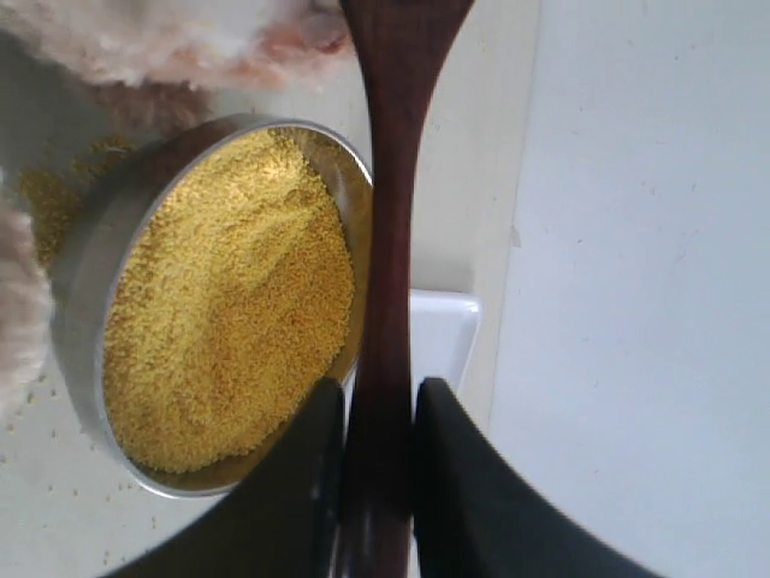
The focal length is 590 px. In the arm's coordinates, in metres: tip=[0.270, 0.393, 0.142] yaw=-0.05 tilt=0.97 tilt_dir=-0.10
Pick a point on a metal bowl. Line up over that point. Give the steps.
Metal bowl: pixel (122, 204)
Spot straight below the gripper: (108, 300)
Offset right in the picture ≈ 0.013 m
Offset up in the picture ≈ 0.024 m
Picture right, in the arm's axes = (cos(yaw), sin(yaw)) = (cos(-0.05), sin(-0.05)) = (0.999, -0.050)
Picture up, in the arm's axes = (-sin(yaw), cos(yaw)) = (0.050, 0.999)
Move = offset right × picture right + offset up × picture up = 0.013 × (0.999, -0.050) + 0.024 × (0.050, 0.999) = (0.014, 0.023) m
Goal = tip + move = (0.270, 0.393) + (0.014, 0.023) = (0.284, 0.416) m
Length of the move = √(0.014² + 0.023²) = 0.027 m
Lined up to begin with (within 0.02 m)? 0.027 ≥ 0.02, so no
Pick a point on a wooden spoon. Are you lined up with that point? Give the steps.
Wooden spoon: pixel (402, 36)
Spot straight below the gripper: (108, 300)
Offset right in the picture ≈ 0.013 m
Offset up in the picture ≈ 0.072 m
Picture right, in the arm's axes = (cos(yaw), sin(yaw)) = (cos(-0.05), sin(-0.05)) = (0.999, -0.050)
Picture up, in the arm's axes = (-sin(yaw), cos(yaw)) = (0.050, 0.999)
Move = offset right × picture right + offset up × picture up = 0.013 × (0.999, -0.050) + 0.072 × (0.050, 0.999) = (0.017, 0.071) m
Goal = tip + move = (0.270, 0.393) + (0.017, 0.071) = (0.287, 0.464) m
Length of the move = √(0.017² + 0.071²) = 0.073 m
Lined up (within 0.02 m)? 0.073 ≥ 0.02, so no
